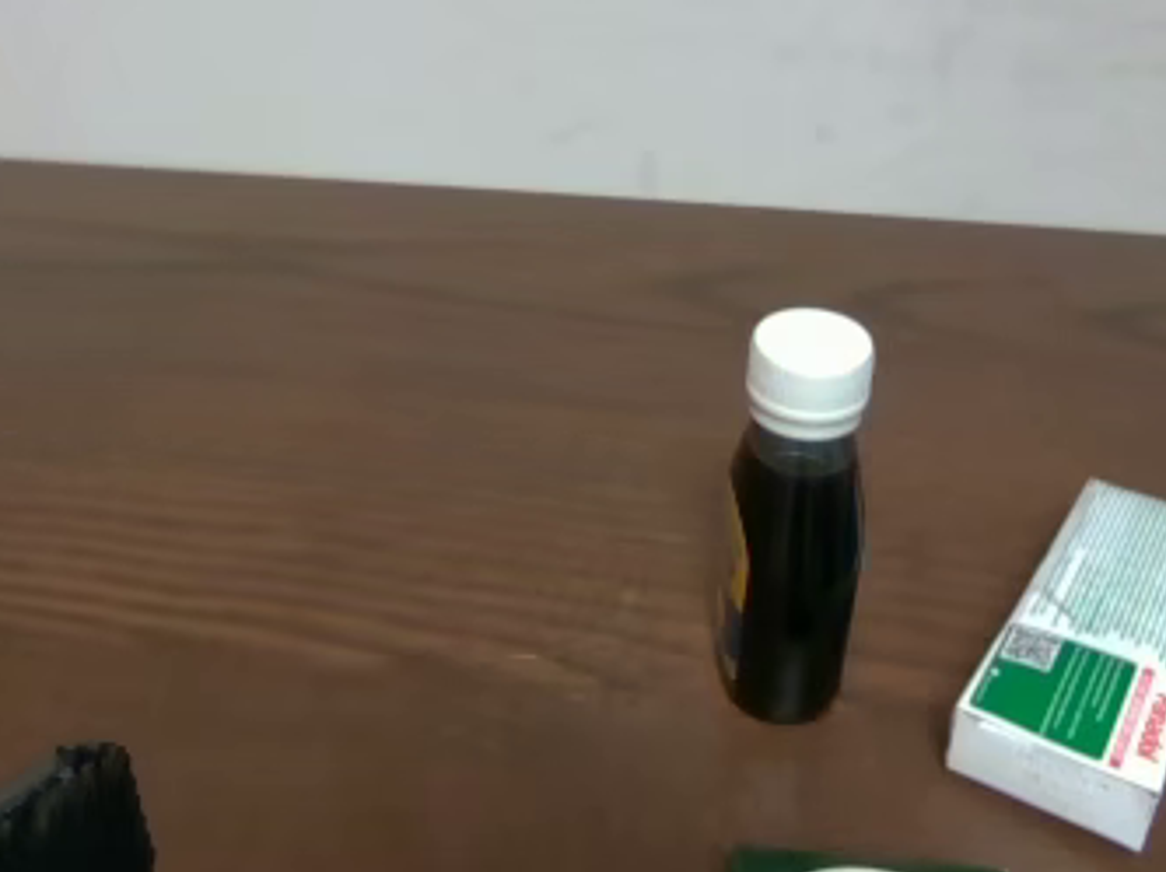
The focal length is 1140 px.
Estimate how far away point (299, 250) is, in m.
0.557
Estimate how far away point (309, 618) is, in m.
0.345
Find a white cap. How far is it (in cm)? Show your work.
Position in the image: (807, 348)
Edge pixels: (810, 309), (810, 439)
Span in the image = 439 - 309 = 130 px
Real span ~ 3.1 cm
Depth = focal length * real span / span in the image = 1140 * 3.1 / 130 = 27.2 cm
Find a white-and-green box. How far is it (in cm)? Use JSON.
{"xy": [1073, 705], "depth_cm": 28.7}
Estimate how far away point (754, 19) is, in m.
0.562
